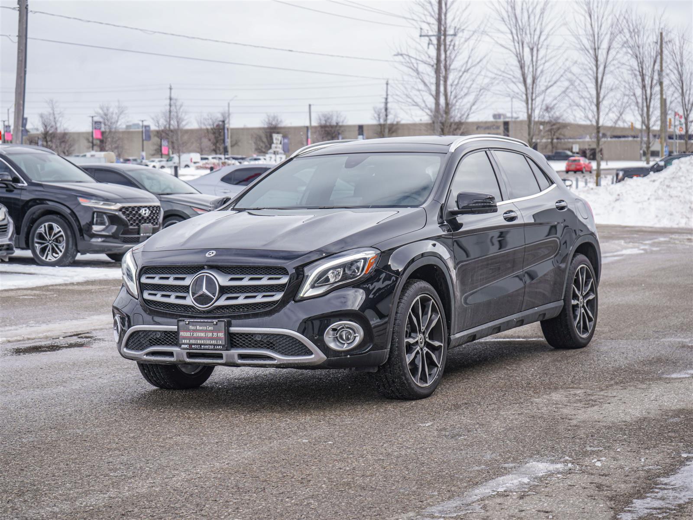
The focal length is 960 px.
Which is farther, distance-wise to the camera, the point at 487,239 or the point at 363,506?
the point at 487,239

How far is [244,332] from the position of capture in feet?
18.0

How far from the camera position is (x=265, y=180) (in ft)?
24.3

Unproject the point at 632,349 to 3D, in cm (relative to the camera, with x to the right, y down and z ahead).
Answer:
(239, 75, 799)

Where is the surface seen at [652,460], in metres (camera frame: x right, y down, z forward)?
(1.47, 0.97, 4.59)

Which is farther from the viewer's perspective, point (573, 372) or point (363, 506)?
point (573, 372)

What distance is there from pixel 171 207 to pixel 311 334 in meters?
12.7

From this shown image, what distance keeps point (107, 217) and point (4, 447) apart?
10369 mm

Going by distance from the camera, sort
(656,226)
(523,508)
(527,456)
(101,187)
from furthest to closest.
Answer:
1. (656,226)
2. (101,187)
3. (527,456)
4. (523,508)

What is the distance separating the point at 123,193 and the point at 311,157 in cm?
873

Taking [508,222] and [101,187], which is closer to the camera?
[508,222]

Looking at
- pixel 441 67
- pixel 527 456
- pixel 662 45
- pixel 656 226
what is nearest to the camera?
pixel 527 456

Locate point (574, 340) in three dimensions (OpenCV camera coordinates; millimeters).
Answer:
(1907, 677, 8008)

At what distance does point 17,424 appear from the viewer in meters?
5.50

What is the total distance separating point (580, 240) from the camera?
8148 mm

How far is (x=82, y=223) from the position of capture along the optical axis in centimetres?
1503

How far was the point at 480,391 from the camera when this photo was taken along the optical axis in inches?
250

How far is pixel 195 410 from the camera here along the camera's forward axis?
586 cm

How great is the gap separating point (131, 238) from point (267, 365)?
10.1 m

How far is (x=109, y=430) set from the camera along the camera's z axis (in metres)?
5.34

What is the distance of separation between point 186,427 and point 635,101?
156ft

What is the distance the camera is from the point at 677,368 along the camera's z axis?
23.3 ft

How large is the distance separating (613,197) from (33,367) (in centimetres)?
2749
